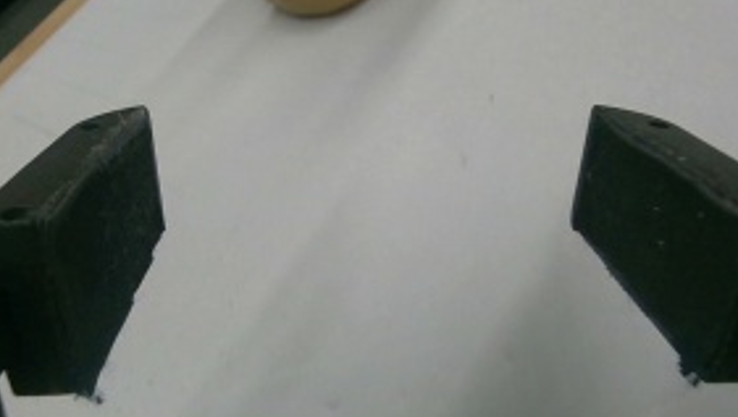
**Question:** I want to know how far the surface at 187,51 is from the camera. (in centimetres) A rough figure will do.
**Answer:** 28 cm from the camera.

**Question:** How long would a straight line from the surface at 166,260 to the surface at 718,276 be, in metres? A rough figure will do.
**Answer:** Roughly 0.17 m.

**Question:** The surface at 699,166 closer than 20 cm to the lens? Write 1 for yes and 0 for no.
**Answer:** 1

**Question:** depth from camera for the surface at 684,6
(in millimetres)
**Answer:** About 173 mm.

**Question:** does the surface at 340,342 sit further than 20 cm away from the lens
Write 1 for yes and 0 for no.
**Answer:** 0

